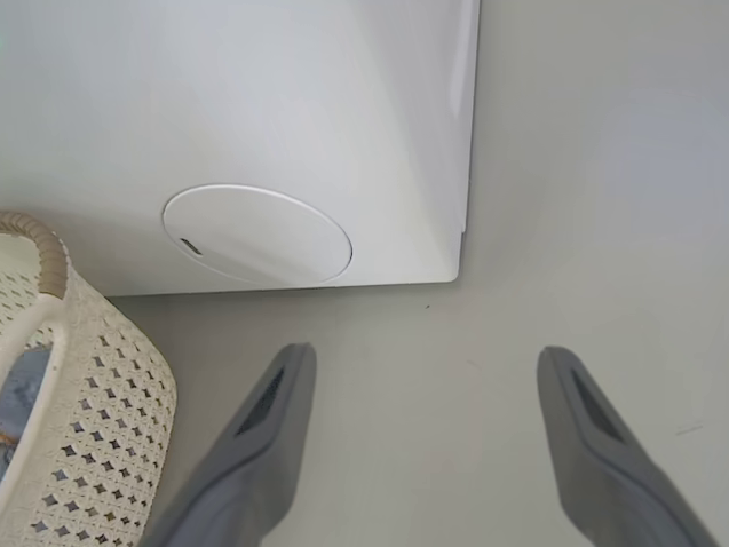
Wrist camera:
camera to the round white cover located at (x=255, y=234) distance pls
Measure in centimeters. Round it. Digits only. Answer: 31
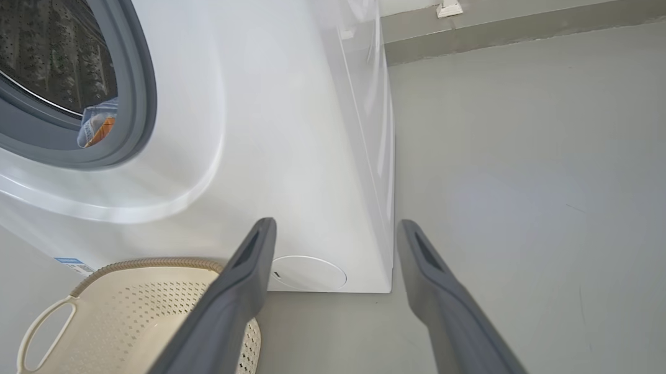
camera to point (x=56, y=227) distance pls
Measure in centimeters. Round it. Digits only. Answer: 42
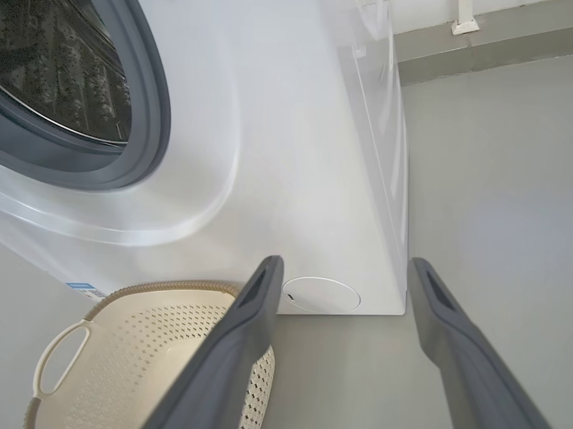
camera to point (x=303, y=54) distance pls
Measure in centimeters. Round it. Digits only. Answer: 19
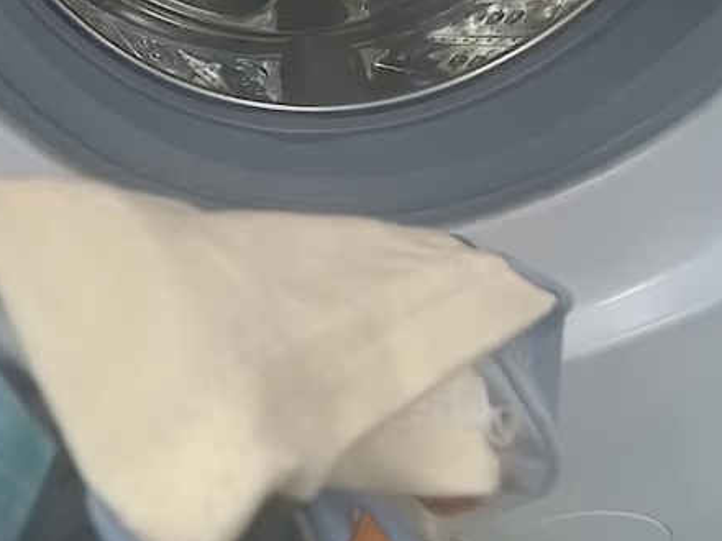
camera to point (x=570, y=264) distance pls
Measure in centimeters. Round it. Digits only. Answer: 36
